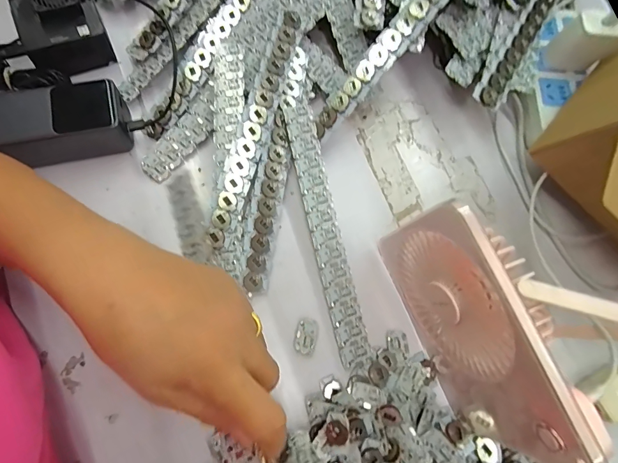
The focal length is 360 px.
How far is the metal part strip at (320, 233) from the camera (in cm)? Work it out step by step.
Endpoints: (292, 104), (357, 362)
Real size ≈ 25.5 cm
Size in the image = √((357 − 292)² + (362 − 104)²) = 266 px
Distance from the camera = focal length × real size ÷ size in the image = 360 × 25.5 ÷ 266 = 34.5 cm
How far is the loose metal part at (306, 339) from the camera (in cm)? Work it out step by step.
Endpoints: (309, 318), (302, 355)
Real size ≈ 3.5 cm
Size in the image = √((309 − 302)² + (355 − 318)²) = 38 px
Distance from the camera = focal length × real size ÷ size in the image = 360 × 3.5 ÷ 38 = 33.2 cm
